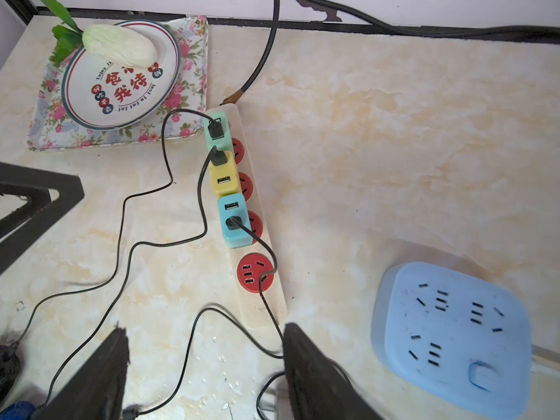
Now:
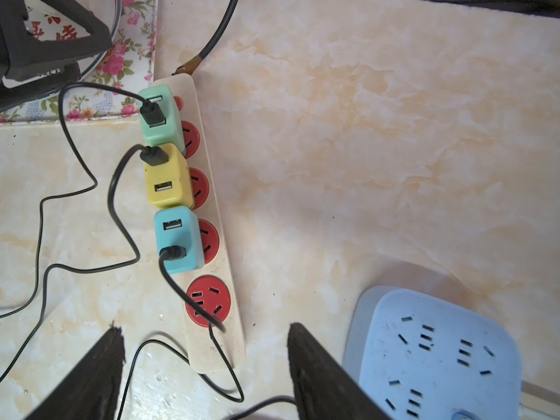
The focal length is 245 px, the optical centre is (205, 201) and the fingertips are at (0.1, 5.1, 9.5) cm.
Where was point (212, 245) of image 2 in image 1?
[257, 229]
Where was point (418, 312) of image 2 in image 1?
[433, 280]
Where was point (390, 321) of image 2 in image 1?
[409, 287]
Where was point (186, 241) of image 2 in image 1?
[243, 217]
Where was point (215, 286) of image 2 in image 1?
[261, 260]
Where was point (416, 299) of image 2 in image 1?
[430, 269]
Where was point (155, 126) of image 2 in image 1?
[217, 139]
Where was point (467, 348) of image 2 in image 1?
[478, 309]
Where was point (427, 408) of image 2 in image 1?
[446, 358]
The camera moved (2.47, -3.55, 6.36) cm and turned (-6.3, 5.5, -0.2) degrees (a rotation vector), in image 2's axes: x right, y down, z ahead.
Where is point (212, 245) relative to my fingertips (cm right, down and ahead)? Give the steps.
Match in image 1: (257, 229)
Lens distortion: small
With the camera's turn undone = (257, 229) rotated by (6.3, -5.5, 0.2) degrees = (233, 202)
Disparity in y = 202 - 245 = -43 px
Pixels from centre = 202 - 201 = 1 px
Depth = (focal length · move down - pixels from centre · move ahead) / disparity = (245 · (-3.55) - 1 · 6.36) / (-43) = (-869.75 - 6.36) / (-43) = -876.11 / (-43) = 20.4 cm
Right of the camera ≈ 0.6 cm
Down from the camera ≈ 3.4 cm
From the fingertips = (right, down, depth) - fingertips = (0.6, 3.4, 20.4) - (0.1, 5.1, 9.5) = (0.5, -1.7, 10.9) cm
Is that point where the fingertips would close? no
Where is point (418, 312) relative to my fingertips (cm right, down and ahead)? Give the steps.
Match in image 1: (433, 280)
Lens distortion: small
With the camera's turn undone = (433, 280) rotated by (6.3, -5.5, 0.2) degrees = (387, 247)
Disparity in y = 247 - 312 = -65 px
Pixels from centre = 247 - 201 = 46 px
Depth = (focal length · move down - pixels from centre · move ahead) / disparity = (245 · (-3.55) - 46 · 6.36) / (-65) = (-869.75 - 292.56) / (-65) = -1162.31 / (-65) = 17.9 cm
Right of the camera ≈ 15.7 cm
Down from the camera ≈ 7.5 cm
From the fingertips = (right, down, depth) - fingertips = (15.7, 7.5, 17.9) - (0.1, 5.1, 9.5) = (15.6, 2.4, 8.4) cm
Is that point where the fingertips would close? no
